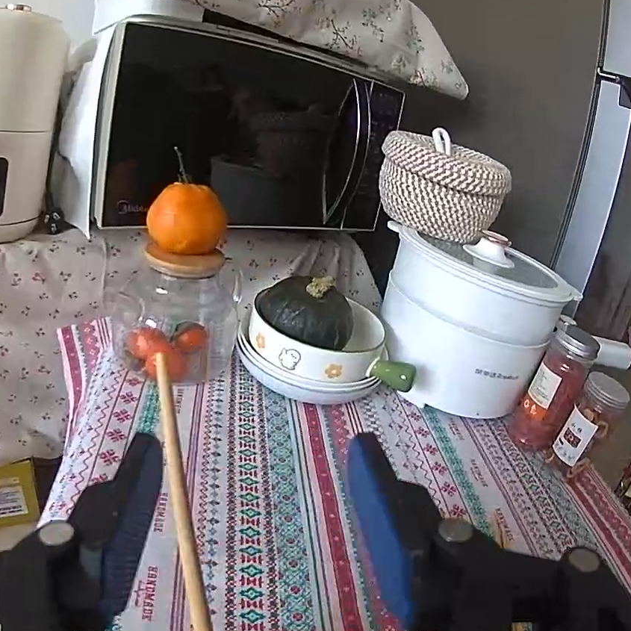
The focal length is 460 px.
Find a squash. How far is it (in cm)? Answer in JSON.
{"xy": [304, 309], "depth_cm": 45.2}
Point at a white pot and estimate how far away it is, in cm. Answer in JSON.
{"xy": [490, 289], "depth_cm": 41.1}
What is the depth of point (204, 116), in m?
0.494
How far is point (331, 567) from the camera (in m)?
0.298
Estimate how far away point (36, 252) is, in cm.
50.8
